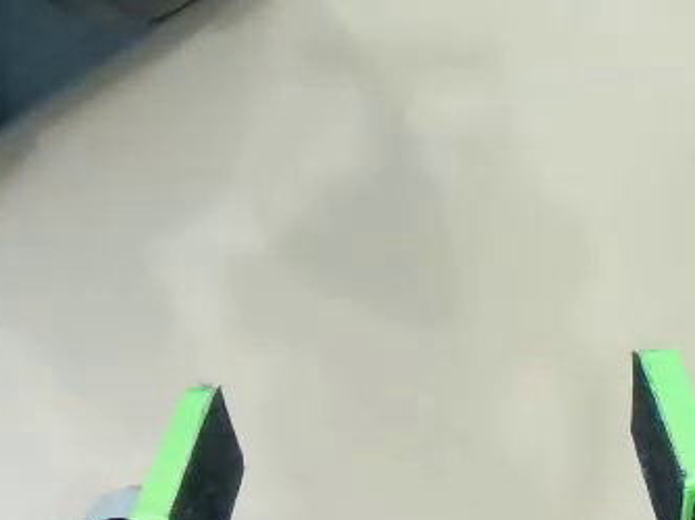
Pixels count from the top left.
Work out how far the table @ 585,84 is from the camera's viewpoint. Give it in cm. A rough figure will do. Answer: Roughly 31 centimeters.
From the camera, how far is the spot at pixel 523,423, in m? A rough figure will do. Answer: The depth is 0.34 meters.
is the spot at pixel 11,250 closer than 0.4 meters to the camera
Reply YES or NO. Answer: YES
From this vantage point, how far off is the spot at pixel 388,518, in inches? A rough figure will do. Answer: 14 inches, roughly.
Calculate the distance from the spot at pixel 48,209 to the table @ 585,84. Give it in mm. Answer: My estimate is 255 millimeters.
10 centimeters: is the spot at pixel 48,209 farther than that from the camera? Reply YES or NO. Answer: YES
